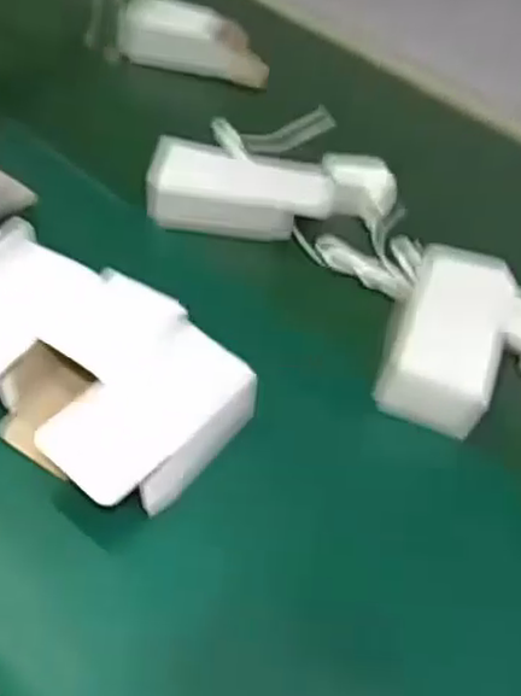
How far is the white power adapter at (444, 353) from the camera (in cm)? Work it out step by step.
Opposite edges: (468, 251), (424, 426)
True size: about 13.3 cm
Size in pixels = sqrt((468 - 424)^2 + (426 - 251)^2) = 180 px
Focal length: about 830 px
Distance from the camera = focal length * true size / size in pixels = 830 * 13.3 / 180 = 61.3 cm
